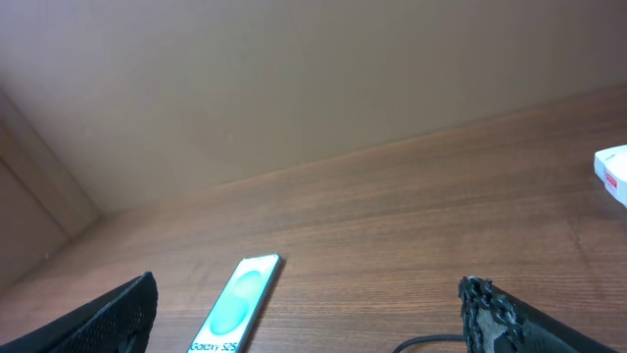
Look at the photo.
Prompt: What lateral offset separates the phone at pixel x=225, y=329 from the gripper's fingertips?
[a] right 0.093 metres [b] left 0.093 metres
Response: b

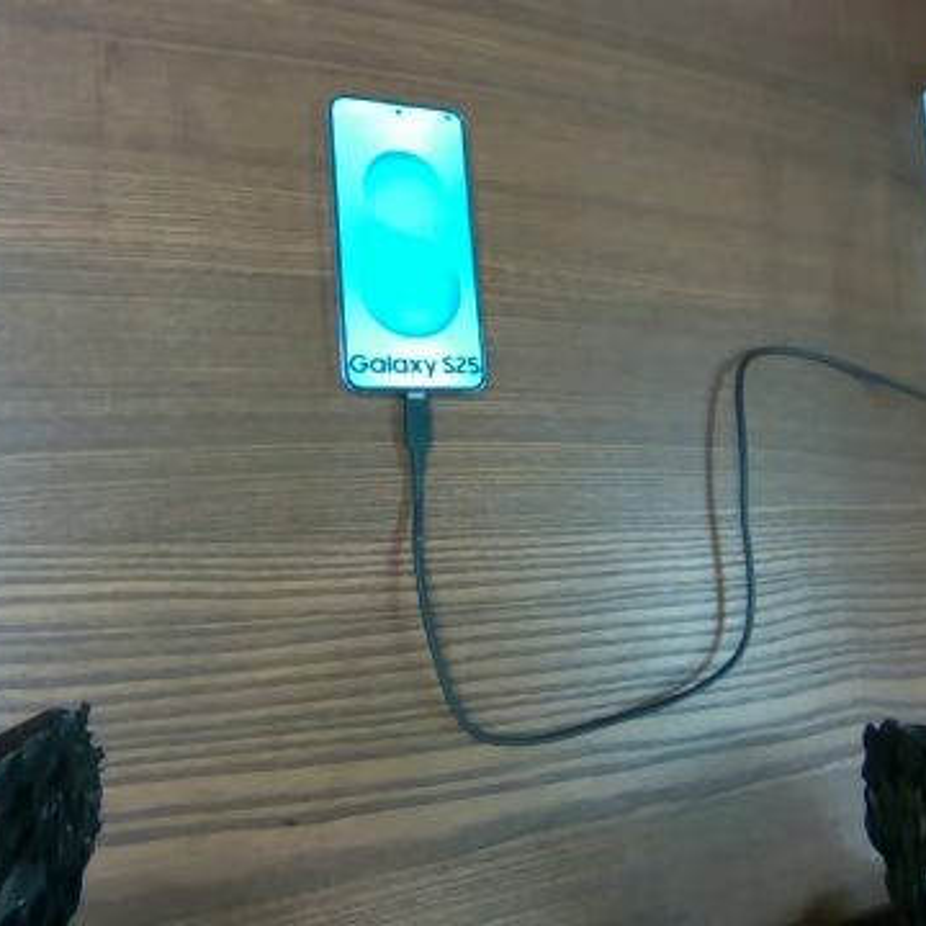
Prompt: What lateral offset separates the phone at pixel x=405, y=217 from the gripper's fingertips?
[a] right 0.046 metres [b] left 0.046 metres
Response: b

